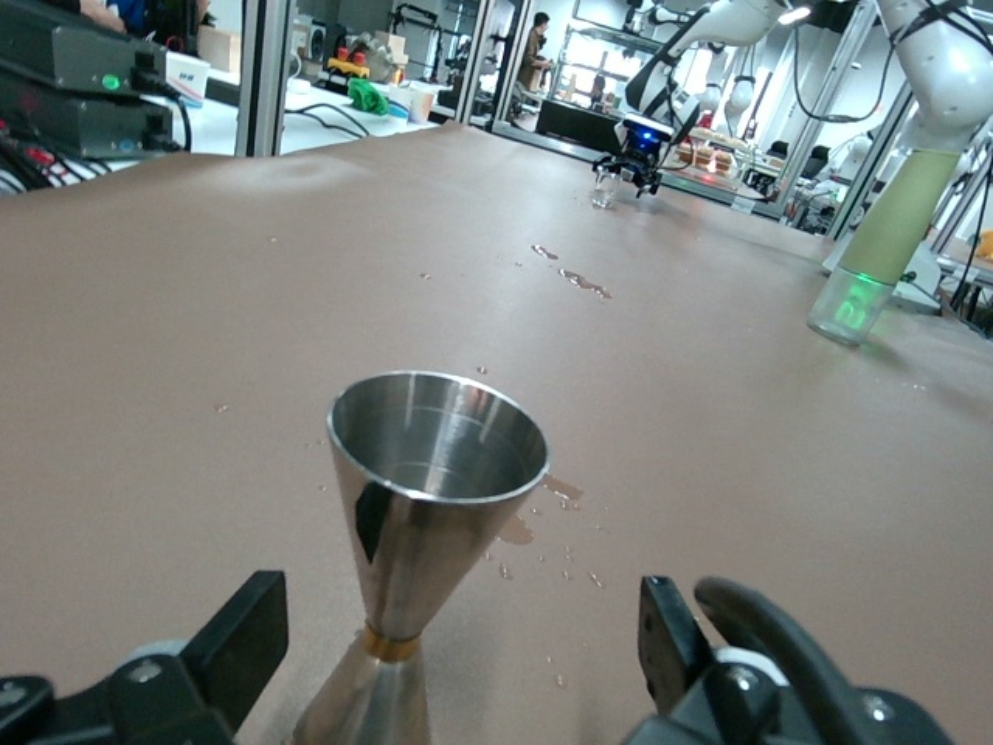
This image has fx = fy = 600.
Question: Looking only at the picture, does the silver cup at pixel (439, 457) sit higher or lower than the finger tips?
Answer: higher

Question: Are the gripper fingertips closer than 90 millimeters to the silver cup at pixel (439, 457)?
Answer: yes

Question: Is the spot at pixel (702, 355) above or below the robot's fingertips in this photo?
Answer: above

